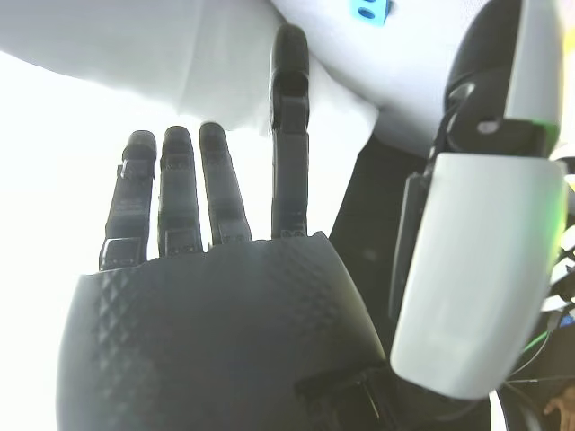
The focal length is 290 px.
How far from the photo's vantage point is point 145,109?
0.24 metres

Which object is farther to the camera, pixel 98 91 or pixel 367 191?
pixel 367 191

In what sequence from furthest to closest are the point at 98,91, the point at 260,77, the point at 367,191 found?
1. the point at 367,191
2. the point at 260,77
3. the point at 98,91

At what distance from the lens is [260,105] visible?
0.32m

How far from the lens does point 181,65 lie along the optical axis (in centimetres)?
23.6

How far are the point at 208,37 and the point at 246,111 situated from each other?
85 mm

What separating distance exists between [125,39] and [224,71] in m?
0.09

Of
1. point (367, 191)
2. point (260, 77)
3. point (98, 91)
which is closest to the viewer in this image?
point (98, 91)

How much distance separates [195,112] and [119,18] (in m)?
0.09

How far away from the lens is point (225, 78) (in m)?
0.27

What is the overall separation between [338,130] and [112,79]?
0.28 metres

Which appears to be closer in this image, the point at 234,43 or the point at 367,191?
the point at 234,43

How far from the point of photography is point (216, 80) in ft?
0.87

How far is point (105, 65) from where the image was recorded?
7.91 inches

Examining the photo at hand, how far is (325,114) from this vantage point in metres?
0.39

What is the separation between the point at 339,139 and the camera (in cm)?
41.3

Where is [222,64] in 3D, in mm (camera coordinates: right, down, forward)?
(-61, -153, 257)

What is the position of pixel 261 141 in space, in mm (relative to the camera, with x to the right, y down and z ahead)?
(-33, -108, 343)

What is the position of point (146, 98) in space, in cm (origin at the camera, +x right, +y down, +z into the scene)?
(-11.9, -11.1, 23.4)

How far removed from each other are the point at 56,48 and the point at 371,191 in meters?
0.69

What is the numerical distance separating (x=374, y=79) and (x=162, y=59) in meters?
0.23

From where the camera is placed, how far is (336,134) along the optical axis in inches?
16.05

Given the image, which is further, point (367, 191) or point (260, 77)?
point (367, 191)
